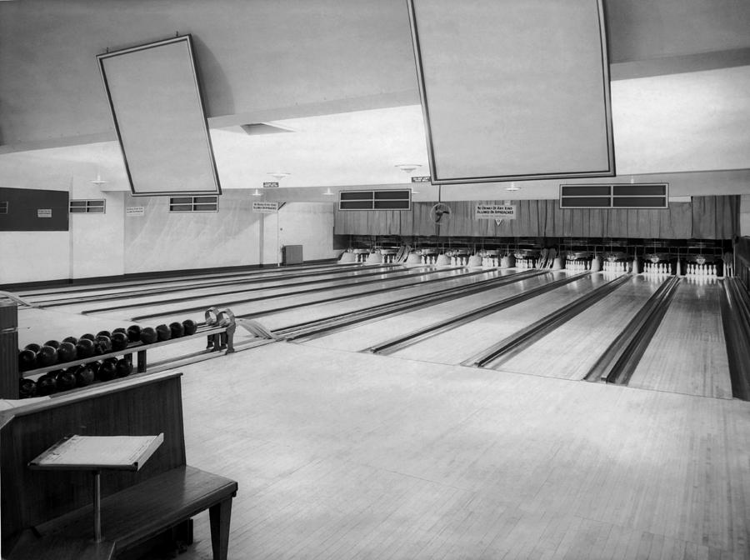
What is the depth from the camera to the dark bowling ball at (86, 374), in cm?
492.6
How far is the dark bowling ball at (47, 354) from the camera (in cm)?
458.6
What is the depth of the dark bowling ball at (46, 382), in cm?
469.5
